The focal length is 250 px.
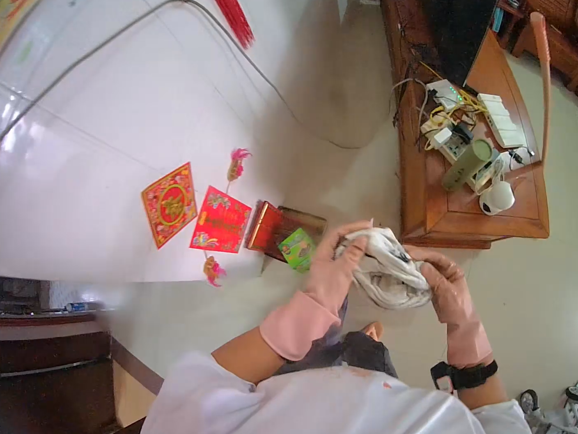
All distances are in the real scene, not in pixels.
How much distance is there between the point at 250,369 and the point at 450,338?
296mm

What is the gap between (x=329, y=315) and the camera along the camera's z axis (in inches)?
11.84

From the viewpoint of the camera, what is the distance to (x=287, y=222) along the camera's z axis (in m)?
1.235

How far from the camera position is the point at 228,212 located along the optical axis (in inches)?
31.99

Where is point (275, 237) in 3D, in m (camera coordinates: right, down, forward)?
(-0.064, 0.093, 1.155)

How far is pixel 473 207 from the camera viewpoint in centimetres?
56.8

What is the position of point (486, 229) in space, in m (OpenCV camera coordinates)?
(0.547, 0.029, 0.542)

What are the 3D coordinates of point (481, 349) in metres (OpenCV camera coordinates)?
(0.278, 0.194, 0.247)

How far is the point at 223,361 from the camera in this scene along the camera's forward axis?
281mm

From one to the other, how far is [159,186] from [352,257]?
42.8cm

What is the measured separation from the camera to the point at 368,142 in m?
1.245

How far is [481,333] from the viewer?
0.844 feet

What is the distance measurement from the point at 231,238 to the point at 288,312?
0.609 m

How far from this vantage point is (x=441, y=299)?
0.294 metres

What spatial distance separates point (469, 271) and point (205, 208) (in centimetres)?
121.5

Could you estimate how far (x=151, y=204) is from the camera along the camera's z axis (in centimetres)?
48.8
